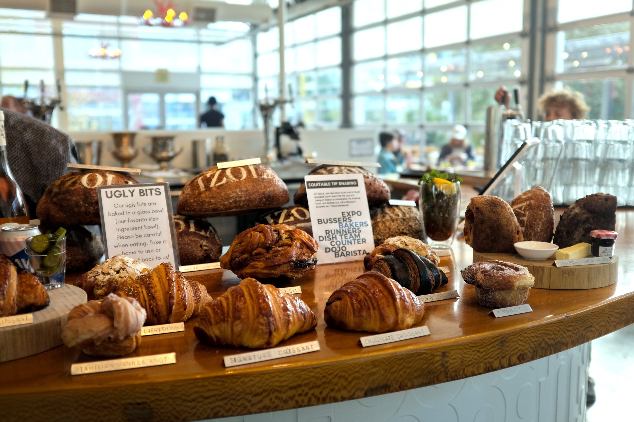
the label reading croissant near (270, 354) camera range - 991 millimetres
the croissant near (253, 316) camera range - 1009 millimetres
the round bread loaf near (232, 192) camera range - 1440 millimetres
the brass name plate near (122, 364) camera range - 962 millimetres
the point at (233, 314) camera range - 1014 millimetres
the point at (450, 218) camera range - 1539 millimetres
